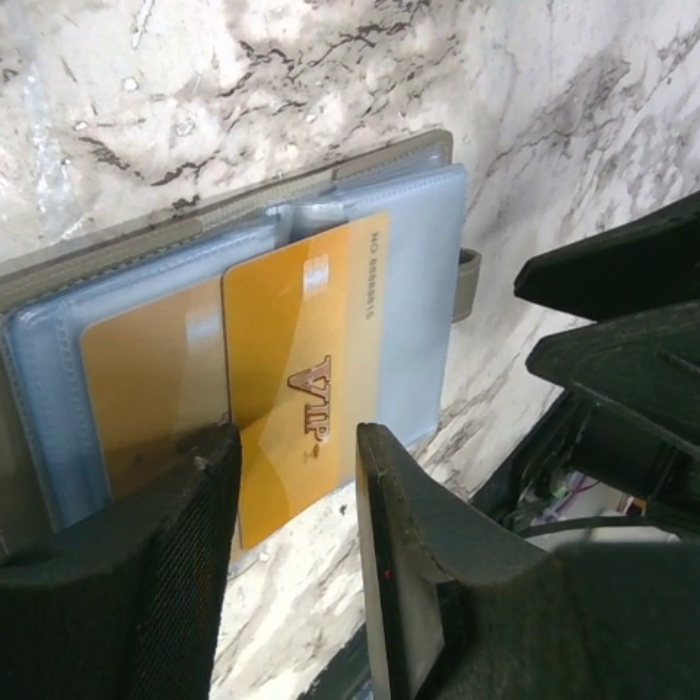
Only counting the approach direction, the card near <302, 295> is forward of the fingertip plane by 2.5 centimetres.
